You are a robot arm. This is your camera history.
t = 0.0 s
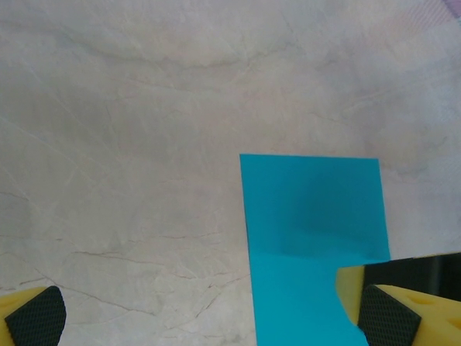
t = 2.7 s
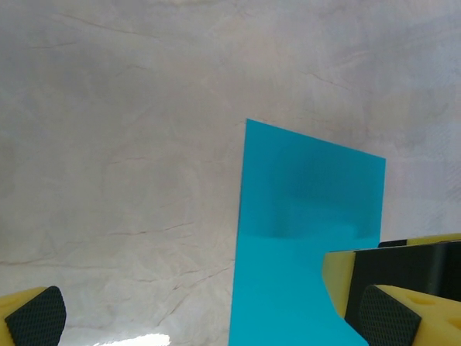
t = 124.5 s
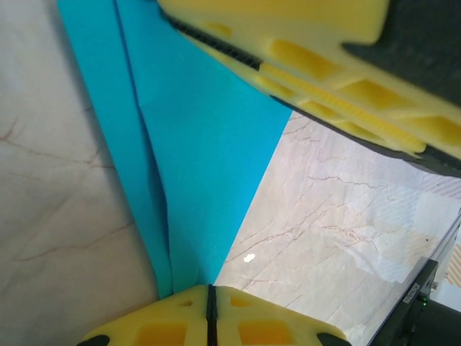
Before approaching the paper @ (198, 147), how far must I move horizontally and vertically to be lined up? 3mm left, 48mm up
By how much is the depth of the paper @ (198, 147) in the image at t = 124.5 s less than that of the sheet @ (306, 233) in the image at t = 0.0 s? 168mm
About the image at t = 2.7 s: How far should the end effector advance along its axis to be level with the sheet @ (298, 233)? 113mm
